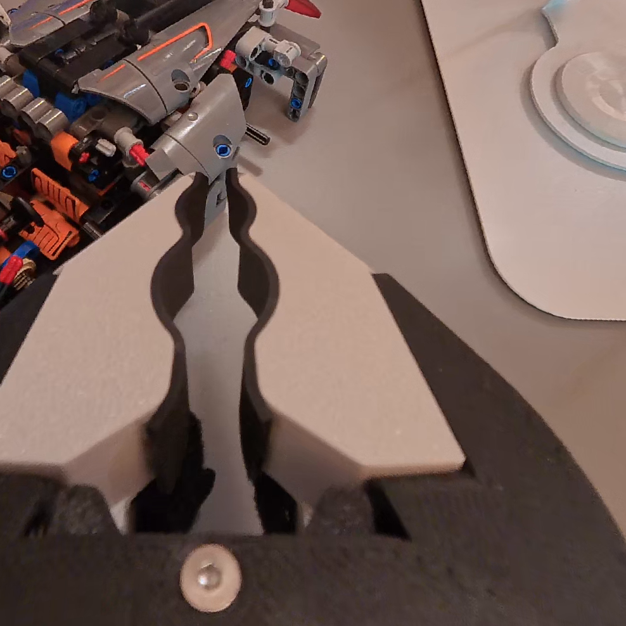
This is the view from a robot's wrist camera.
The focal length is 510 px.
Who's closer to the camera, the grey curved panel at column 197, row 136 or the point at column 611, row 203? The grey curved panel at column 197, row 136.
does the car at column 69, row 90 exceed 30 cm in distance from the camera Nope.
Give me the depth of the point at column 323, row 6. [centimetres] Around 27.3 cm.
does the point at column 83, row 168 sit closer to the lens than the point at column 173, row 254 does Nope.
